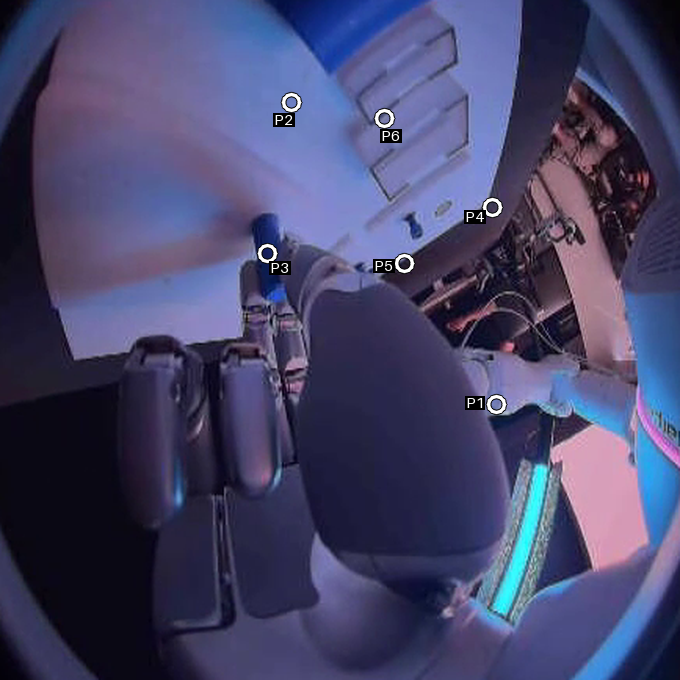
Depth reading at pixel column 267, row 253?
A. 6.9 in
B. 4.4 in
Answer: B.
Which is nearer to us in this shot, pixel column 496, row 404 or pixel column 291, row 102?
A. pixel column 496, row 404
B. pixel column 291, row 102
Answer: B.
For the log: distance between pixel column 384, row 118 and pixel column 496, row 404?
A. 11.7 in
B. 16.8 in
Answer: B.
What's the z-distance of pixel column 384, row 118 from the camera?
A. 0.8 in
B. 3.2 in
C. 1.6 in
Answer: B.
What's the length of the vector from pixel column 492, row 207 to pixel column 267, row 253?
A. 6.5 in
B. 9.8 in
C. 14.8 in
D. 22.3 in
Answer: C.
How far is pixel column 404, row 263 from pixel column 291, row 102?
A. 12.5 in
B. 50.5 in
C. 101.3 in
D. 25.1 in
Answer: A.
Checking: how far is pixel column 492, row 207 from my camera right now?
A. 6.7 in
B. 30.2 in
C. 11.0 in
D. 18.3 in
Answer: C.
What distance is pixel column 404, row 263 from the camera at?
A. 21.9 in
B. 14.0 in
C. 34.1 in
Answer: B.
